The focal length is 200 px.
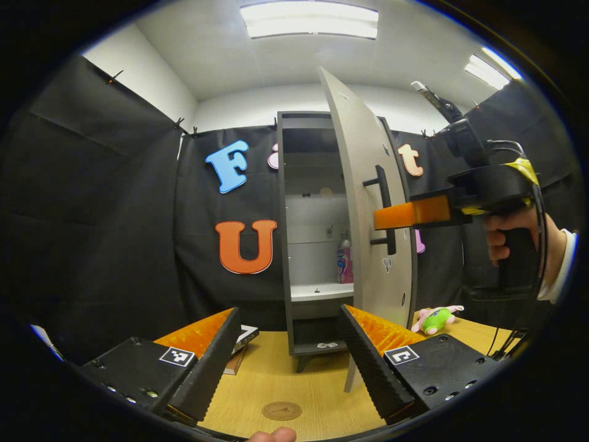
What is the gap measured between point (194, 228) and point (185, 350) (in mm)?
1008

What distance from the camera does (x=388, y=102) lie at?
4.917ft

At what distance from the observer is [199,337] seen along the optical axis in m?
0.089

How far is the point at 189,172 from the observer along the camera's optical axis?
102.5cm

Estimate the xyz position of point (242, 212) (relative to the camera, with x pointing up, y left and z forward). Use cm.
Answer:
(5.0, 27.6, 100.7)

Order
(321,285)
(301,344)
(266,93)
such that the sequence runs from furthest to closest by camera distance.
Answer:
(266,93) > (321,285) > (301,344)

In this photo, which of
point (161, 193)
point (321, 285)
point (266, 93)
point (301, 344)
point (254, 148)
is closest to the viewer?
point (301, 344)

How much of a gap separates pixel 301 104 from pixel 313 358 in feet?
7.063

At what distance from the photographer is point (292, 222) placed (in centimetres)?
80.3

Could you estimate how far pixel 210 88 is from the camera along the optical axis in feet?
5.256

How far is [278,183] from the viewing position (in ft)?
3.509

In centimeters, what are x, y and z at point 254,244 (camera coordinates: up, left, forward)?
(-13.0, 19.7, 95.8)

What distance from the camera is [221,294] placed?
890 millimetres

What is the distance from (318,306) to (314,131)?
766mm

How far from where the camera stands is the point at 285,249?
19.71 inches

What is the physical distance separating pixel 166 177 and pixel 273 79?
174.8 cm

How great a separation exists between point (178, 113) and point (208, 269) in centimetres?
168.4

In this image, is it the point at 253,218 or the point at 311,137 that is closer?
the point at 311,137

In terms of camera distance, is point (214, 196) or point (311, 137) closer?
point (311, 137)

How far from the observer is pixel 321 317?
70.9cm

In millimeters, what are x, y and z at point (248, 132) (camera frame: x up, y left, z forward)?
(665, 302, 1161)

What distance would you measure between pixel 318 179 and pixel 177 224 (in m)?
0.800

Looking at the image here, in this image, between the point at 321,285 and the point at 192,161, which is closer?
the point at 321,285
